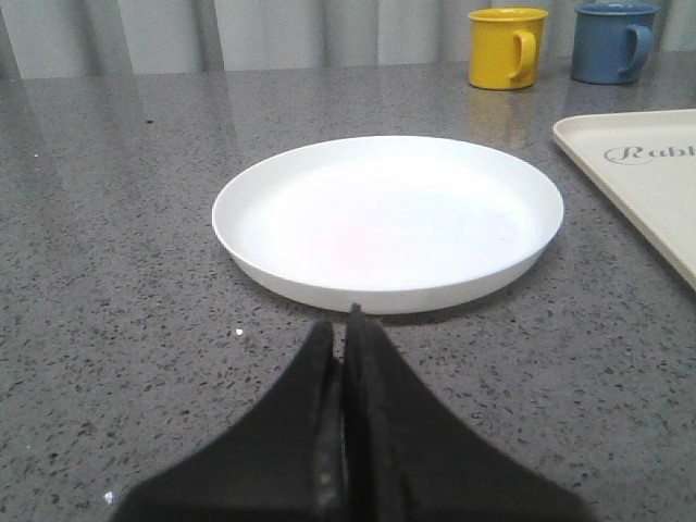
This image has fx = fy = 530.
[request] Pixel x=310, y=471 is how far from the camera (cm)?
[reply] 6.3 cm.
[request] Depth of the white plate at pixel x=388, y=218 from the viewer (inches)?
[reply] 12.1 in.
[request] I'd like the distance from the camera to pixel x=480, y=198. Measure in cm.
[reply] 32.1 cm.
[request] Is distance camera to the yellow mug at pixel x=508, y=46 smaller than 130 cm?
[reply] Yes.
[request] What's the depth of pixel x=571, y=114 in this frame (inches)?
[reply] 18.3 in.
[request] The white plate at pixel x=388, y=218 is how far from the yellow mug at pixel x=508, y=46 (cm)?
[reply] 30.4 cm.
